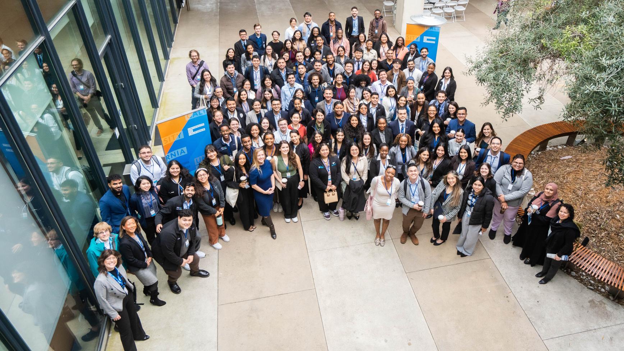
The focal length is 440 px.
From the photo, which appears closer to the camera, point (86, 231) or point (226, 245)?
point (86, 231)

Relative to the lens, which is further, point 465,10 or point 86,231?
point 465,10

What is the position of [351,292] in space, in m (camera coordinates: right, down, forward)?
(0.59, 1.77, 6.68)

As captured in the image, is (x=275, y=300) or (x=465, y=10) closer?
(x=275, y=300)

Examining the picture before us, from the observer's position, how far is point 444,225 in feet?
23.7

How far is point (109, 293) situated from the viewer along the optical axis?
521 centimetres

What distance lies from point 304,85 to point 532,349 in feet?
21.5

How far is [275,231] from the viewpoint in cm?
789

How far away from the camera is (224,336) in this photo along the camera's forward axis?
6.09 m

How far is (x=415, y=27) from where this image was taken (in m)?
11.4

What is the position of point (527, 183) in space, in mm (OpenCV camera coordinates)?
(3377, 127, 6926)

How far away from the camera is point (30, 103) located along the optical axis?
17.1ft

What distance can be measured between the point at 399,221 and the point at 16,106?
6.02 metres

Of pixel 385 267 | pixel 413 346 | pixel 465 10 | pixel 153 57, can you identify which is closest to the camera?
pixel 413 346

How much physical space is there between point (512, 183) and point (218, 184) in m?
4.65

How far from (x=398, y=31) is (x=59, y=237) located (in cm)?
1393

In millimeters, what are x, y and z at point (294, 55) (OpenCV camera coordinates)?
(-447, -3080, 11320)

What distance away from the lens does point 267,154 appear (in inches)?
297

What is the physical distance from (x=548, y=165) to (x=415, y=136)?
2819 millimetres

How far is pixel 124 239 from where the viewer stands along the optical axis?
5.61 metres

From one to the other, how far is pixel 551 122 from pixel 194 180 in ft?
27.8

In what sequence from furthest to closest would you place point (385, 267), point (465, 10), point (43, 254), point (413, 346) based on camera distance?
point (465, 10) → point (385, 267) → point (413, 346) → point (43, 254)

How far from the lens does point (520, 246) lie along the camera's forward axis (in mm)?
7355
